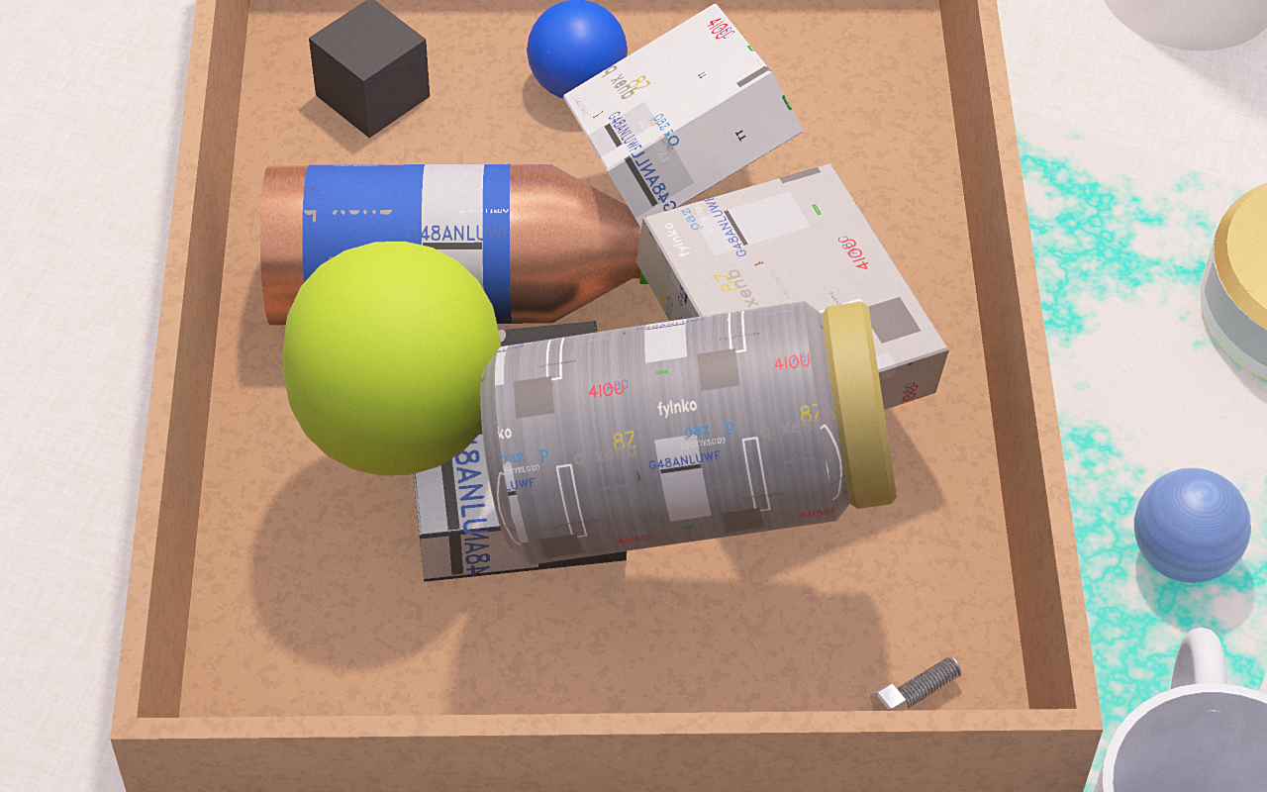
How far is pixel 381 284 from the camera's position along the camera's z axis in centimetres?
83.5

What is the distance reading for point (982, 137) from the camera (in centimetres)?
95.7

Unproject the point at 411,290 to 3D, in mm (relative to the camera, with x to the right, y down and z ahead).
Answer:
(-72, -34, 835)

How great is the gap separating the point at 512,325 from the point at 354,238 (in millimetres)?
76

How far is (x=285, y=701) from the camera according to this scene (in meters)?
0.864

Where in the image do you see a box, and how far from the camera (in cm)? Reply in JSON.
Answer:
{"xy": [683, 114], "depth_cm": 91.6}

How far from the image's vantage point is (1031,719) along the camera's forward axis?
2.564ft

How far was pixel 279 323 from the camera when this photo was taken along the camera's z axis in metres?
0.940

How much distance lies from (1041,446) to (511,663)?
193mm

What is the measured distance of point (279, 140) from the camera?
1016 mm

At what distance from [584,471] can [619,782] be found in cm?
9.8

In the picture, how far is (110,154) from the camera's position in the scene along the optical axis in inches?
39.93

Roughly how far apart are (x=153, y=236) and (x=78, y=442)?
99mm

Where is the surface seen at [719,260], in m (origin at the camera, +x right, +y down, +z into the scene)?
(0.030, -0.047, 0.900)

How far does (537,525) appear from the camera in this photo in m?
0.806

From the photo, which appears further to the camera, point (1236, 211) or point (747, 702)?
point (1236, 211)

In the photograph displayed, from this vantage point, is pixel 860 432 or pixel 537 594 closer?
pixel 860 432

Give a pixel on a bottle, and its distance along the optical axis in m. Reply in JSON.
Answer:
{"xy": [458, 211], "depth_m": 0.919}

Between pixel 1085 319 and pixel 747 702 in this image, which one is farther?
pixel 1085 319
